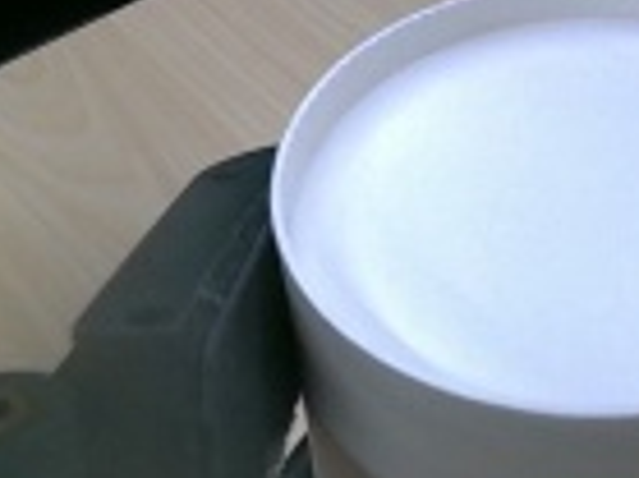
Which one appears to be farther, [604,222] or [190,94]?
[190,94]

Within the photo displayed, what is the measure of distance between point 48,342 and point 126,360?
0.29 m

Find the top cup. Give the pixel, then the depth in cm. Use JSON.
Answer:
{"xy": [590, 268], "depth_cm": 7.1}

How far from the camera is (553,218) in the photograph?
7.4cm

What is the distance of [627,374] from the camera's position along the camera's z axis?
0.208 ft

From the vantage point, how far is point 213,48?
449mm

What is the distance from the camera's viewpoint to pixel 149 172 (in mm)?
399

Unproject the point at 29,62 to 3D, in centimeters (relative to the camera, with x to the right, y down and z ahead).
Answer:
(-12.6, -8.0, 47.0)

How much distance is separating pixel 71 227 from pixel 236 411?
1.060 feet

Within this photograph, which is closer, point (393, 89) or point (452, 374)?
point (452, 374)

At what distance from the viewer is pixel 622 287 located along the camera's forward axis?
2.70 inches

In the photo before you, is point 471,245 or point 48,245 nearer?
point 471,245

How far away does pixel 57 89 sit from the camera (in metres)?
0.45

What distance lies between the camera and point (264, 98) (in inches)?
16.40

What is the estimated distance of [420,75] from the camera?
0.09 m

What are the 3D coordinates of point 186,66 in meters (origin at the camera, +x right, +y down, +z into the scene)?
(-0.055, -0.075, 0.443)
